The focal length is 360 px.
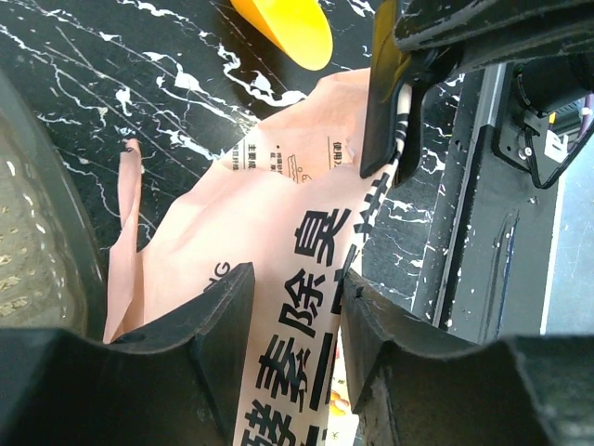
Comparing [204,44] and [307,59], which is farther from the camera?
[204,44]

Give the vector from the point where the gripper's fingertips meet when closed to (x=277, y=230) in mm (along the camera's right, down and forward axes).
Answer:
(-7, -17, 5)

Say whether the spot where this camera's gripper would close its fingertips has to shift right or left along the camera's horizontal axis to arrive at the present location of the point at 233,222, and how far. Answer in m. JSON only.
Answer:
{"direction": "left", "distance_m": 0.028}

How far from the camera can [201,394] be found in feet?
0.25

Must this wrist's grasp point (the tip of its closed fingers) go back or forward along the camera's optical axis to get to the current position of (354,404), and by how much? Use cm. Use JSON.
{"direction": "back", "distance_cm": 4.1}

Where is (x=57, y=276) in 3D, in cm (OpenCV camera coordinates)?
(-11.0, 2.3, 16.3)

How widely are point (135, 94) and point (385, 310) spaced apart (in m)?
0.26

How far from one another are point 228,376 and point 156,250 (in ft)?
0.30

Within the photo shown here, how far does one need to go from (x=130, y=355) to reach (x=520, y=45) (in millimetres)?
131

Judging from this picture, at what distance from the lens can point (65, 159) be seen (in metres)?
0.24

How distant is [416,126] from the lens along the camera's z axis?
14.7cm

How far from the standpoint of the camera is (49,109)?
246mm

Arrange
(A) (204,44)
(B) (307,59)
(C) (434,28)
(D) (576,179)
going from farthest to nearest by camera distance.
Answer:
(D) (576,179) > (A) (204,44) > (B) (307,59) > (C) (434,28)

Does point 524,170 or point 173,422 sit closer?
point 173,422

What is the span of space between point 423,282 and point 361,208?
0.835 ft

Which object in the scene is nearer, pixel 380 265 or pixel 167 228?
pixel 167 228

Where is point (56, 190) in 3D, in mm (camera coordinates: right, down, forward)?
(-118, -18, 175)

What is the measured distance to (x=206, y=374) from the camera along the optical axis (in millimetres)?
80

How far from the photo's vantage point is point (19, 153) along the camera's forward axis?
0.551 feet

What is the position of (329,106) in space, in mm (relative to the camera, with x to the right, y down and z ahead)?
(16, -64, 193)

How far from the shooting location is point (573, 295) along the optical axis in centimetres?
41.0

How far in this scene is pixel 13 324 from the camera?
0.508 ft

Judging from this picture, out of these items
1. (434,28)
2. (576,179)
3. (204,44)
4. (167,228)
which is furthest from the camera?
(576,179)

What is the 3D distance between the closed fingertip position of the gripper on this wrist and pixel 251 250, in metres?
0.02

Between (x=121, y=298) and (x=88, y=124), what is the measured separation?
0.15m

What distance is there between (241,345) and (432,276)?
0.28 m

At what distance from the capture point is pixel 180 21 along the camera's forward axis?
0.29m
